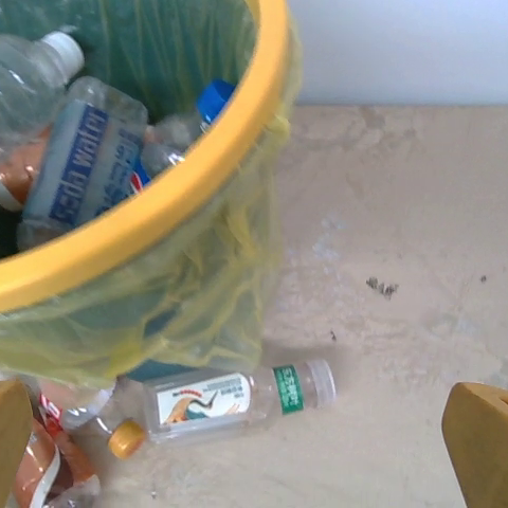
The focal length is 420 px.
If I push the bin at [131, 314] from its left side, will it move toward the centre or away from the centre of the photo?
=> toward the centre
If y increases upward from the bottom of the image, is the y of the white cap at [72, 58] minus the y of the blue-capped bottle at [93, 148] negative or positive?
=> positive
